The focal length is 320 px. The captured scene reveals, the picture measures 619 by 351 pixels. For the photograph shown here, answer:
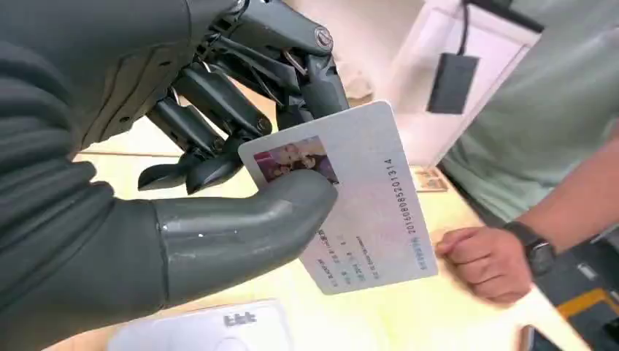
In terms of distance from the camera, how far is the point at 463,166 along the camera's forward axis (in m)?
0.705

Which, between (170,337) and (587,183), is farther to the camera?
(587,183)

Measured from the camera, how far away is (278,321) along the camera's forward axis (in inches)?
9.36

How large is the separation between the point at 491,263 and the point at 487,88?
0.255 metres

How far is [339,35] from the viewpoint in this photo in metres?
0.770

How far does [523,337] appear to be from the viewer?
347mm

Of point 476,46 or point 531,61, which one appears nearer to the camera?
point 476,46

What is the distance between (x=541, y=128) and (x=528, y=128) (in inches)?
0.88

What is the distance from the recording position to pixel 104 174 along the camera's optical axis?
0.951ft

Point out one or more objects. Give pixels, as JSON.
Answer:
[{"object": "card", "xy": [357, 213]}]

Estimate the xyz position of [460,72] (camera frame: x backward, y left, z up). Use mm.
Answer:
(-355, -162, 123)

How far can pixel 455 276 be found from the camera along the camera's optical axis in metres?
0.380

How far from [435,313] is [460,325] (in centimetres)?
3.1

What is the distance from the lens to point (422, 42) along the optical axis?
1.190ft

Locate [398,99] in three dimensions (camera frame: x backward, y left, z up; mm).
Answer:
(-414, -108, 108)

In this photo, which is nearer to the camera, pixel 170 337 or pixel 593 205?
pixel 170 337

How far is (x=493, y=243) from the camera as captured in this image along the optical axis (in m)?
0.365

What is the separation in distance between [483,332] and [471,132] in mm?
489
